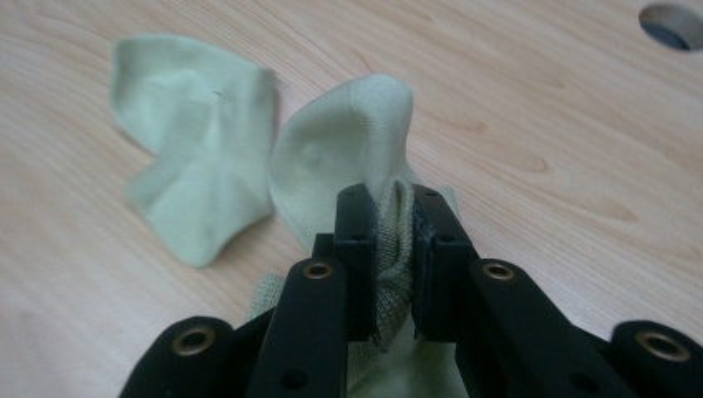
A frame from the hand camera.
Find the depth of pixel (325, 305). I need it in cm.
Around 6.1cm
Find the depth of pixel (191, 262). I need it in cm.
Around 17.5cm
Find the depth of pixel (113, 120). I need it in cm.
Around 21.2cm
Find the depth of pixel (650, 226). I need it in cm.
Around 19.4cm
